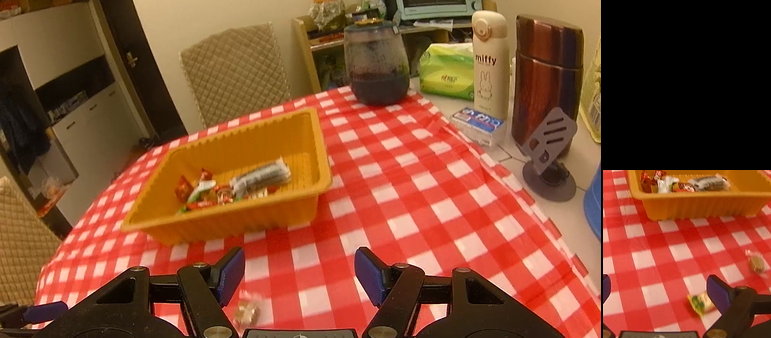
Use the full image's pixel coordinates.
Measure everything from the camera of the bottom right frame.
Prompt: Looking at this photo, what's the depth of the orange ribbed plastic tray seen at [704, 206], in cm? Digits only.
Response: 30.5

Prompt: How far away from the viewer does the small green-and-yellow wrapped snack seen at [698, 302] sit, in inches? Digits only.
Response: 8.8

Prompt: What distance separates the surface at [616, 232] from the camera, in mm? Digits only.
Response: 283

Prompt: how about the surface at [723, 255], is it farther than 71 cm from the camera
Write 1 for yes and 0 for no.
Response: 0

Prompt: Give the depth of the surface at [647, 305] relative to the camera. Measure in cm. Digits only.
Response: 22.1

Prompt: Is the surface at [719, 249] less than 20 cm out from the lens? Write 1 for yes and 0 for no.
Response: 0

